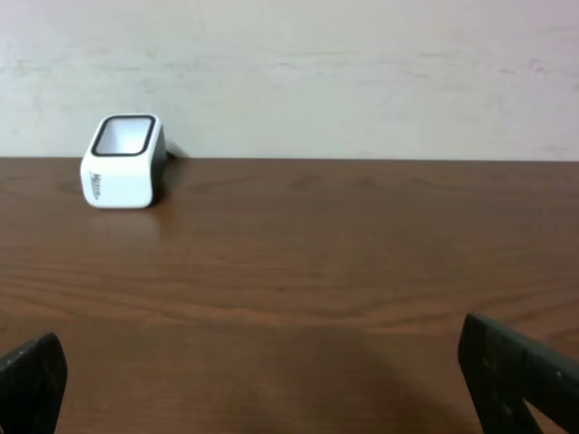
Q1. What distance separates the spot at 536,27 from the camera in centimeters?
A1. 52.0cm

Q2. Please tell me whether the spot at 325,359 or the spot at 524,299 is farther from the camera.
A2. the spot at 524,299

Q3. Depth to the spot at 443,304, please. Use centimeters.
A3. 35.5cm

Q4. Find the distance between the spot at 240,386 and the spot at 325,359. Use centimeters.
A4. 6.6cm

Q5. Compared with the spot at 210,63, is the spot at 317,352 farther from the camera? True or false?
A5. false

